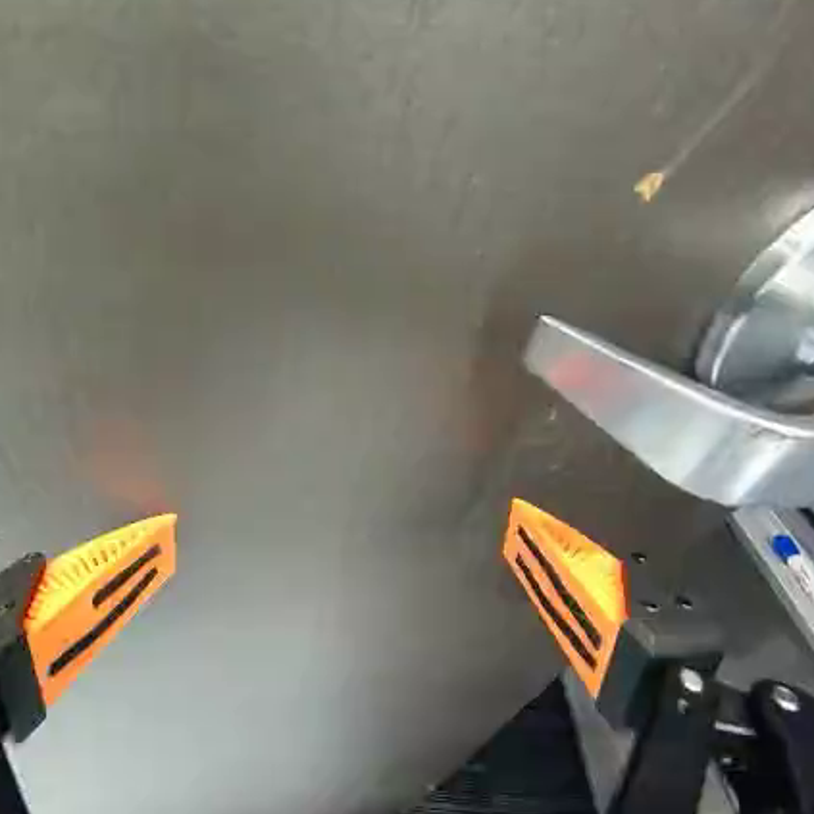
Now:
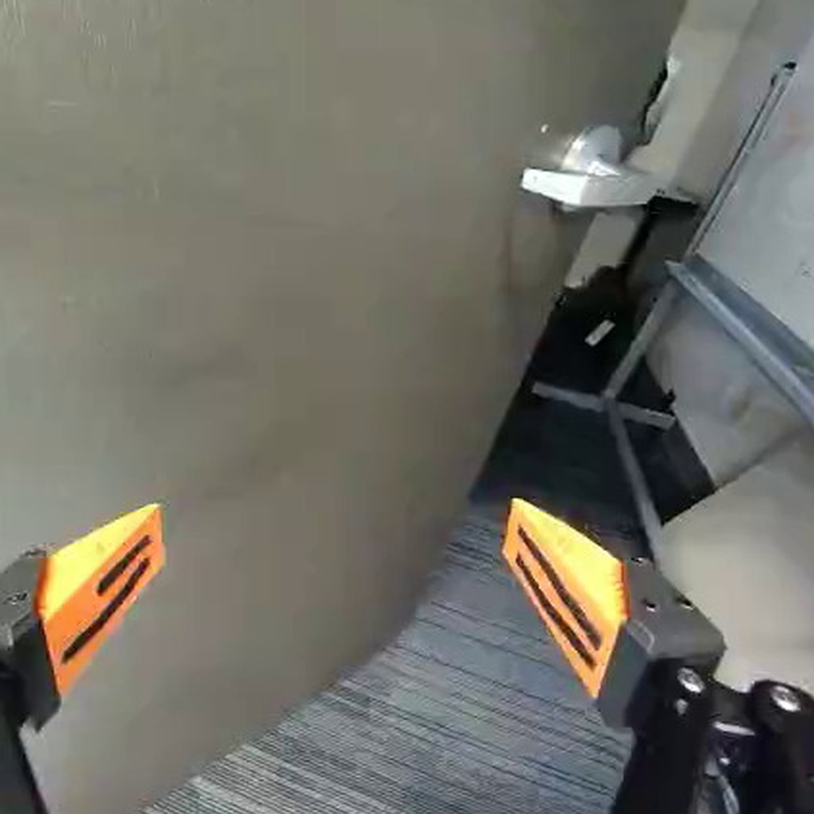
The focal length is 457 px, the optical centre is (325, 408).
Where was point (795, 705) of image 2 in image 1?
on the gripper
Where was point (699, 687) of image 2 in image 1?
on the gripper
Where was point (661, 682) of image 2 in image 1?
on the gripper
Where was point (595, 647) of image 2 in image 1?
on the gripper
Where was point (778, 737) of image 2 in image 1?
on the gripper
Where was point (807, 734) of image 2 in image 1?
on the gripper
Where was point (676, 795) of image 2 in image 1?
on the gripper
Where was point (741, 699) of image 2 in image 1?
on the gripper
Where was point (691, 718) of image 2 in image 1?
on the gripper
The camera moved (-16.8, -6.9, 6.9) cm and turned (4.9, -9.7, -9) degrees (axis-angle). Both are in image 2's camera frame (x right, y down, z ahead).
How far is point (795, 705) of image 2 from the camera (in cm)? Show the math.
In image 1: it moves with the camera, so can't triangulate
Depth by eye: about 9.5 cm
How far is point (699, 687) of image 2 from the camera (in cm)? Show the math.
In image 1: it moves with the camera, so can't triangulate
Depth by eye: about 9.9 cm
